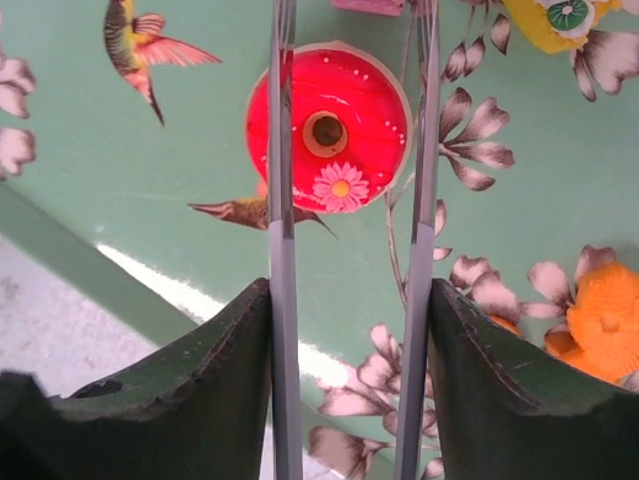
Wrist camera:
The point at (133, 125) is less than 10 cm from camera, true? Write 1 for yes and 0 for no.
0
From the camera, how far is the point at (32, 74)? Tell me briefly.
24.1 cm.
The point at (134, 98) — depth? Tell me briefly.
Approximately 23.8 cm.
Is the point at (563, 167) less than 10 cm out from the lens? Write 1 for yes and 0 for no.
0
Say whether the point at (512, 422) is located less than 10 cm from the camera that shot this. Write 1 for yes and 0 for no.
1
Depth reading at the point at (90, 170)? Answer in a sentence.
Its depth is about 25.2 cm.
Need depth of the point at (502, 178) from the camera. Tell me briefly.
Around 22.8 cm.
